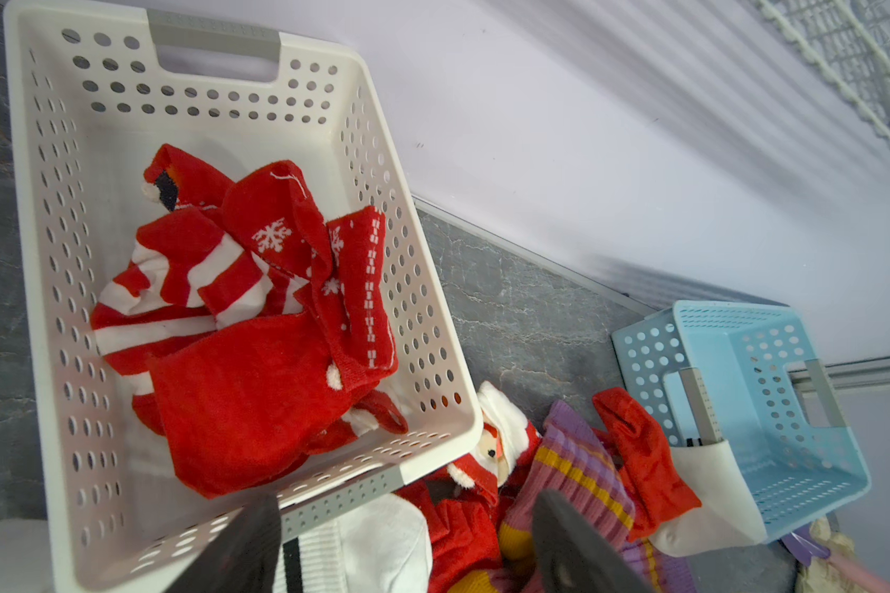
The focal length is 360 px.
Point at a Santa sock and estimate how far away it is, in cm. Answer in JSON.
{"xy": [664, 497], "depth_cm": 31.1}
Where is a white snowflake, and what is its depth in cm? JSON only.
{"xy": [270, 238], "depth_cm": 21.6}
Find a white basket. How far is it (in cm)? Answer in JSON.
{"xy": [133, 526], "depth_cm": 19.7}
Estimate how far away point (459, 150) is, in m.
0.344
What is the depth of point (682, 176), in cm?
33.5
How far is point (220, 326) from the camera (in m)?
0.205
